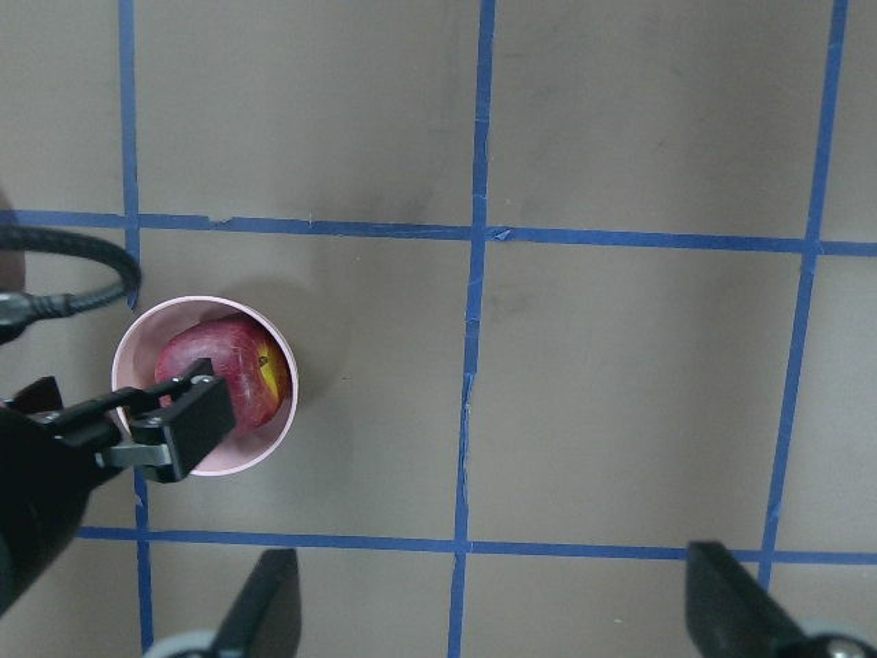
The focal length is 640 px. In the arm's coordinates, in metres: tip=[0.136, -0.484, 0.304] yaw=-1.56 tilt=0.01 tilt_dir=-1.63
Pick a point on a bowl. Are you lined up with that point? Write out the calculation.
Bowl: at (248, 459)
Going straight down, the gripper lands at: (458, 367)
Gap right in the image ≈ -0.140 m
Gap up in the image ≈ -0.050 m
Image right, in the arm's axes = (cos(yaw), sin(yaw)) = (cos(-1.56), sin(-1.56)) = (0.011, -1.000)
Image up, in the arm's axes = (-sin(yaw), cos(yaw)) = (1.000, 0.011)
Move = gap right · image right + gap up · image up = -0.140 · (0.011, -1.000) + (-0.050) · (1.000, 0.011) = (-0.052, 0.139) m
Goal = tip + move = (0.136, -0.484) + (-0.052, 0.139) = (0.084, -0.345) m
Distance to move = √((-0.052)² + 0.139²) = 0.148 m
Lined up (within 0.02 m)? 0.148 ≥ 0.02, so no
